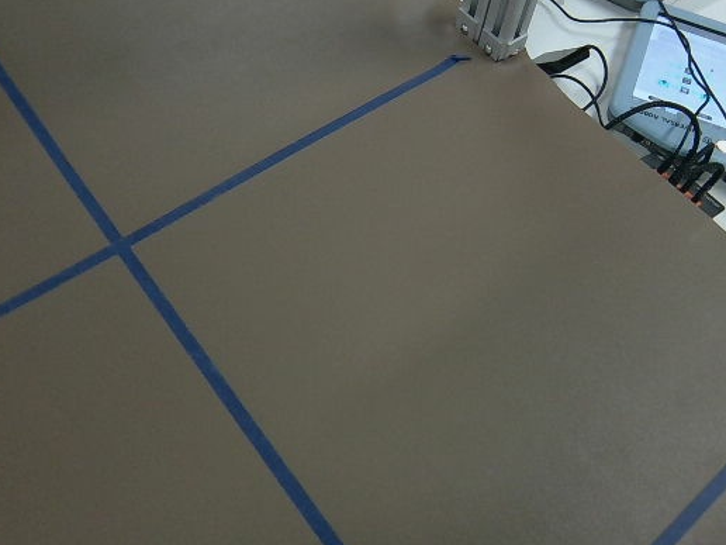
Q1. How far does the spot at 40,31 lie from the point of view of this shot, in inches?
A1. It's about 23.4 in away.

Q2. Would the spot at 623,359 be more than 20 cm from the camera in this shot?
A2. Yes

